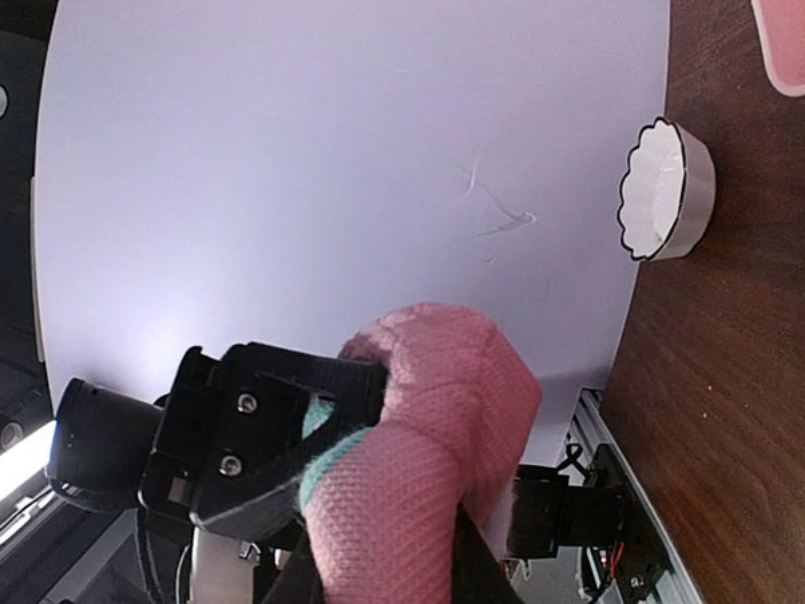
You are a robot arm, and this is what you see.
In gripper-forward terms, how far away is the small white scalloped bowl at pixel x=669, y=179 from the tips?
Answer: 34.0 cm
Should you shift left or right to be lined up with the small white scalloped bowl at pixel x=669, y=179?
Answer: right
